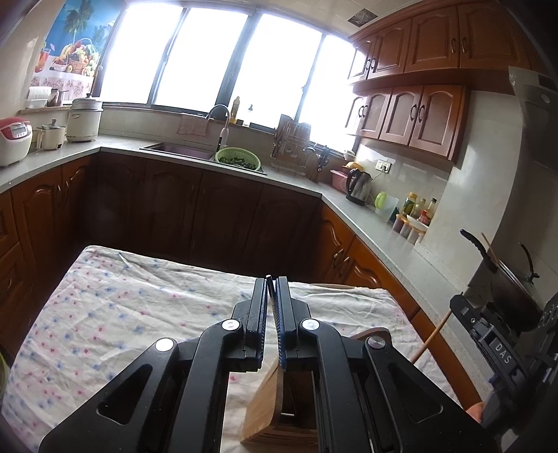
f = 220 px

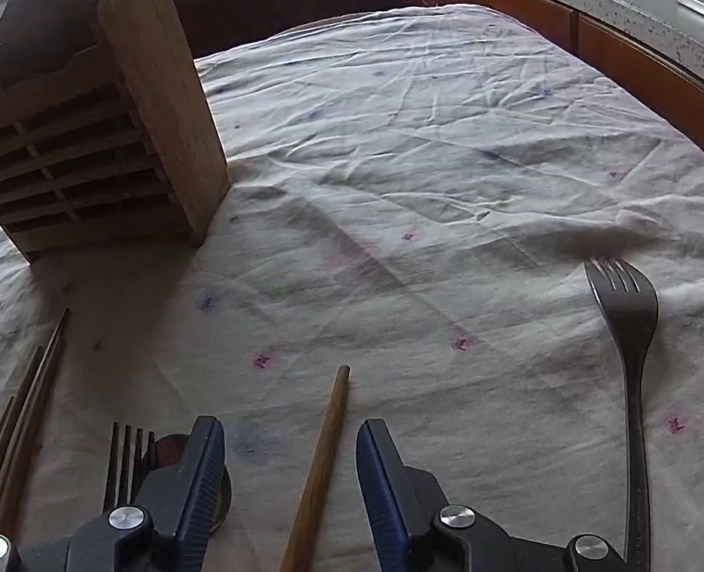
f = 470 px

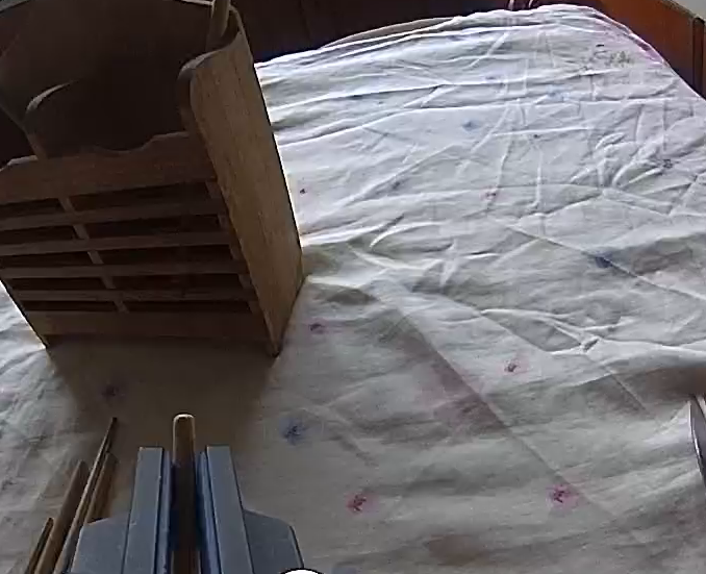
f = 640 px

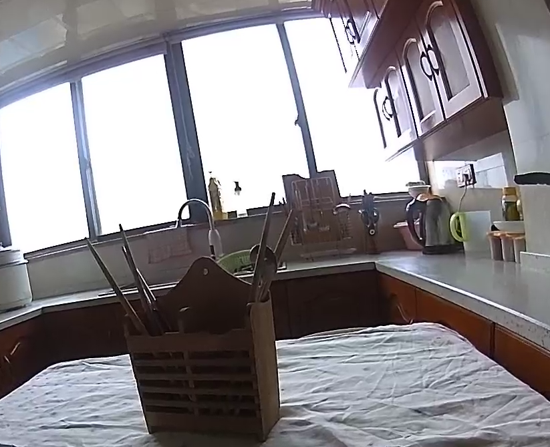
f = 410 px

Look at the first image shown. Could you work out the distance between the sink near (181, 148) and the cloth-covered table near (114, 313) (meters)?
Just about 1.44 m.
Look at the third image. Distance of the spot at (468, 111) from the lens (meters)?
Its depth is about 0.43 m.
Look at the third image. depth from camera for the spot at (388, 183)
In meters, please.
I'd estimate 0.38 m.
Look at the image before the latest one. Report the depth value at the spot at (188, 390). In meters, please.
Around 0.29 m.
